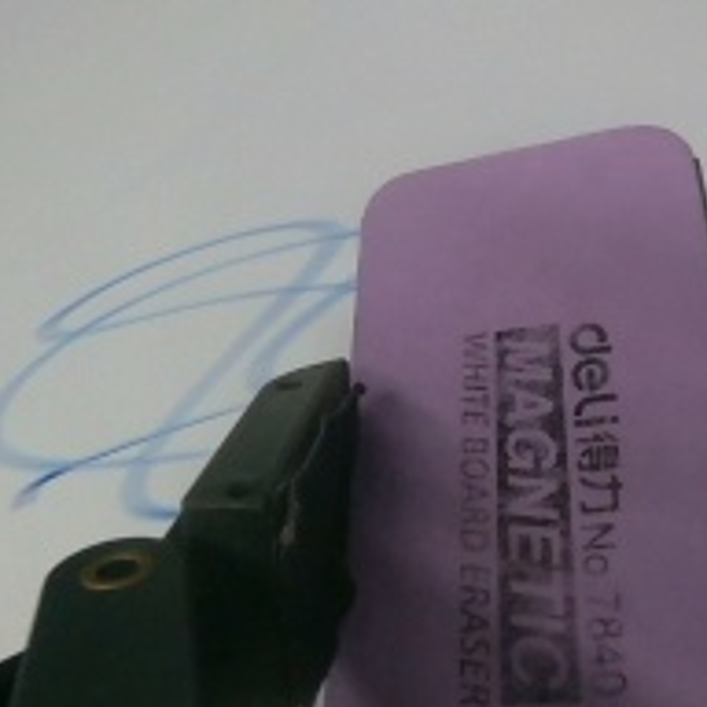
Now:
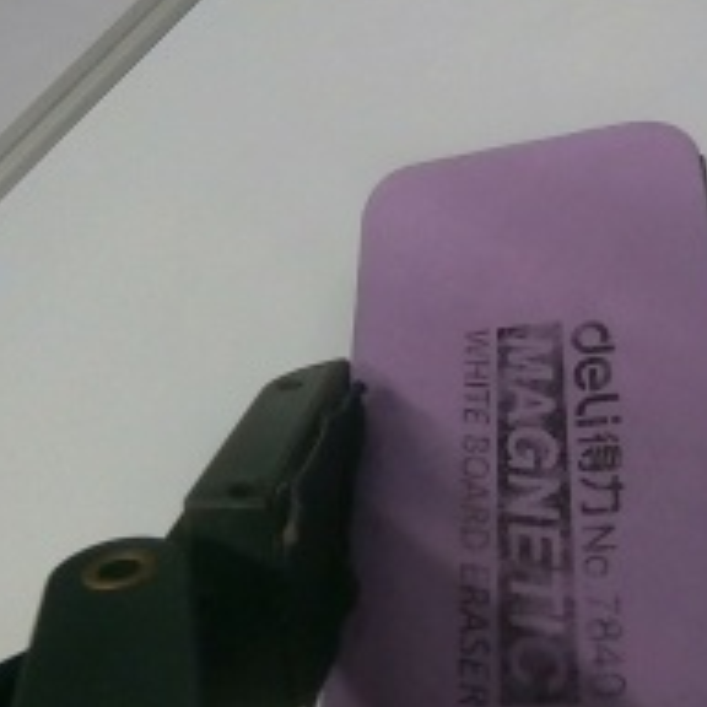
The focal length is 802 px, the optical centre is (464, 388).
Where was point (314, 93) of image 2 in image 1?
[28, 94]
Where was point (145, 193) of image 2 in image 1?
out of view
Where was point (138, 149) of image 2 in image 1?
out of view
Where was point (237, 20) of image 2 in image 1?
out of view
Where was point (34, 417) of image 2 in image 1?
out of view
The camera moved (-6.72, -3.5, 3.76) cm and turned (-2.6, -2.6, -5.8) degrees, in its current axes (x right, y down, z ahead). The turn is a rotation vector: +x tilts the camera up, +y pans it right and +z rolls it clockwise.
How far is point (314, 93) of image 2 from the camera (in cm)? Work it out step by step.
In image 1: (28, 94)
Lens distortion: small
Without the rotation = (28, 94) rotated by (2.6, 2.6, 5.8) degrees = (100, 18)
Disparity in x = 100 - 314 = -214 px
Pixels from centre = 100 - 464 = -364 px
Depth = (focal length * move right - pixels from centre * move ahead) / disparity = (802 * (-6.72) - (-364) * 3.76) / (-214) = (-5389.44 - (-1368.64)) / (-214) = -4020.8 / (-214) = 18.8 cm
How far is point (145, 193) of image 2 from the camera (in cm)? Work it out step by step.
In image 1: out of view, so can't triangulate
Estimated depth ~ 18.3 cm
